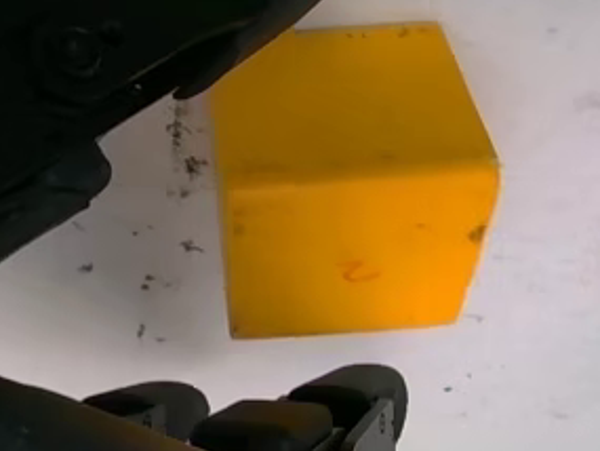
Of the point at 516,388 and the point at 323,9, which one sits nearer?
the point at 323,9

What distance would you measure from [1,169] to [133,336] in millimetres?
180

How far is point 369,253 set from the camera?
0.165 m

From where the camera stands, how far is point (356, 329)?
0.183 meters

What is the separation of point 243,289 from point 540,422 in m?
0.188

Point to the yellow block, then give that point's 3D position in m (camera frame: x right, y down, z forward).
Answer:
[356,182], at (0.010, -0.008, 0.152)

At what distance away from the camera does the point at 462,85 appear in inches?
6.61

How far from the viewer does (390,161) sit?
0.503 ft

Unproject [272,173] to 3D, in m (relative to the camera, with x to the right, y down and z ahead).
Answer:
(-0.005, -0.009, 0.151)

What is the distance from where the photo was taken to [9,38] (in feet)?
0.274

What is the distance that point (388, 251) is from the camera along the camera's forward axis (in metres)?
0.165

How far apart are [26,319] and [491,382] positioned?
0.519 ft

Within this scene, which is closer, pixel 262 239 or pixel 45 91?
pixel 45 91

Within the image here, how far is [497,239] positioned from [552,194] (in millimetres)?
19

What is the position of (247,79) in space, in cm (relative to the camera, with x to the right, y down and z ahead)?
(-1.1, -2.9, 16.8)

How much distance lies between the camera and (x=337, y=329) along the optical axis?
0.182 meters

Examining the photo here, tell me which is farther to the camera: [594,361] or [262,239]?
[594,361]

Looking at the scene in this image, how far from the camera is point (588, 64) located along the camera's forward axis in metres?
0.196
